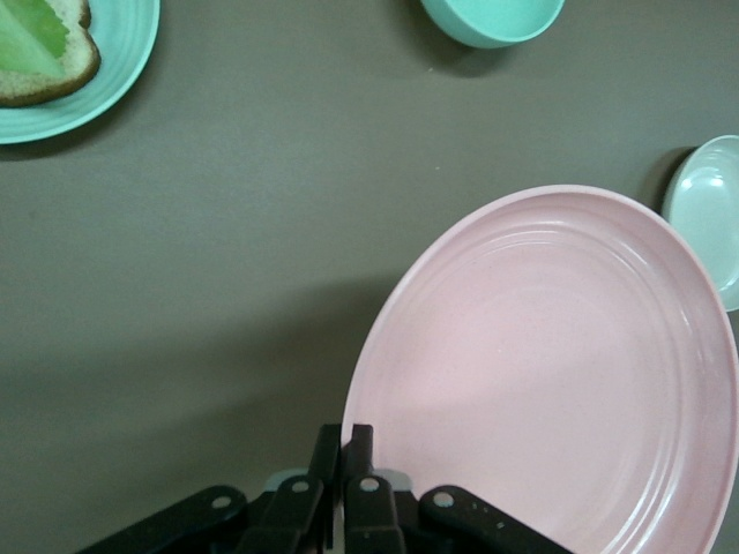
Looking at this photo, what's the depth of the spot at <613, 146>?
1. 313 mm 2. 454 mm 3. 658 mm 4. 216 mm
2

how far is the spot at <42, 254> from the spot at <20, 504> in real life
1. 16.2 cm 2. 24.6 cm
1

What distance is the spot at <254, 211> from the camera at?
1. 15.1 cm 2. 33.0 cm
2

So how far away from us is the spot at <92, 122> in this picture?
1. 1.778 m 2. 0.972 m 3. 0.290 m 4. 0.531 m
3

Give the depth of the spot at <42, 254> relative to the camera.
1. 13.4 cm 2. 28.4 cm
2

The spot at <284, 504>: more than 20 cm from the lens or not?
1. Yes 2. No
2

